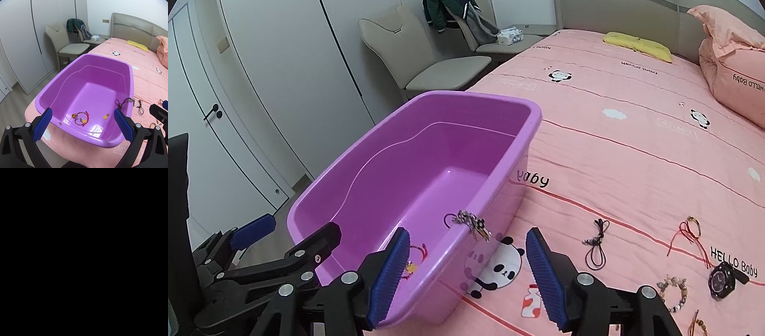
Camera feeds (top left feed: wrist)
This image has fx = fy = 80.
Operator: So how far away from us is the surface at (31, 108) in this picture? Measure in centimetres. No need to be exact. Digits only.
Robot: 38
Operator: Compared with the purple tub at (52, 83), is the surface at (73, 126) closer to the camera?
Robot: no
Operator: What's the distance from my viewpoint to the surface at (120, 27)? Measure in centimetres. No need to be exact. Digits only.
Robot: 123
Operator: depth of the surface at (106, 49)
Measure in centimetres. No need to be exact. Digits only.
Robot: 92
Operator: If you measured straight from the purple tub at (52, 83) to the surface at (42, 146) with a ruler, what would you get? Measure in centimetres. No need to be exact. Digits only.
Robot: 84
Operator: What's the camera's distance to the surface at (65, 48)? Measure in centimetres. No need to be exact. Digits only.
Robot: 111
